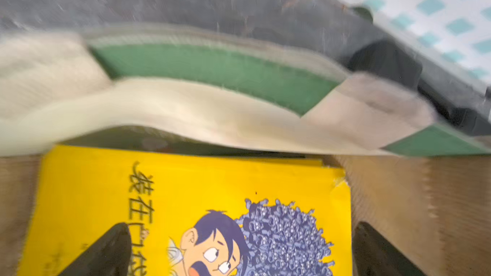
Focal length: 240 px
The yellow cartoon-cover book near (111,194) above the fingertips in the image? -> Yes.
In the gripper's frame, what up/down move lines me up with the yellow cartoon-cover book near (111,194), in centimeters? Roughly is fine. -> Down 3 centimetres.
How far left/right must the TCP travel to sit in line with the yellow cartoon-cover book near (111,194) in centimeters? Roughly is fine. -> Left 9 centimetres.
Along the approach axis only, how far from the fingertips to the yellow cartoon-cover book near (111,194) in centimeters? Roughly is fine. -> About 5 centimetres.
